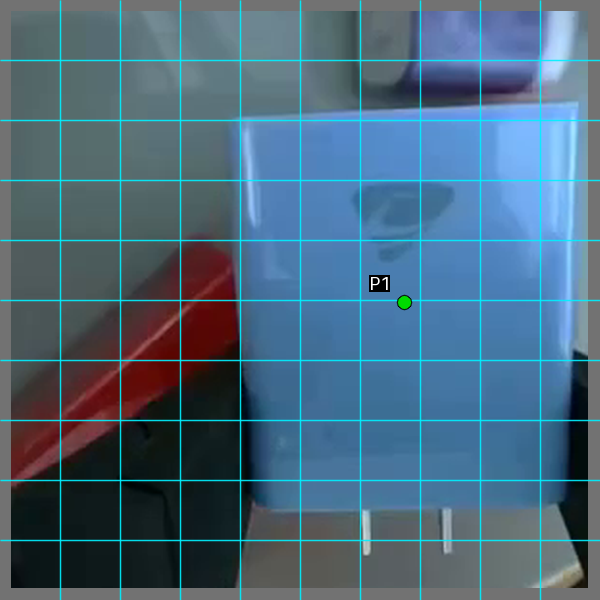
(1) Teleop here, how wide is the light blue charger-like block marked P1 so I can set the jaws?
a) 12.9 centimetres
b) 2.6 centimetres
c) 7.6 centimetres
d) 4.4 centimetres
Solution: d
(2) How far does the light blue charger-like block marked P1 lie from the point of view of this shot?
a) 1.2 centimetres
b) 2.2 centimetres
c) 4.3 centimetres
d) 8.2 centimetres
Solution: d
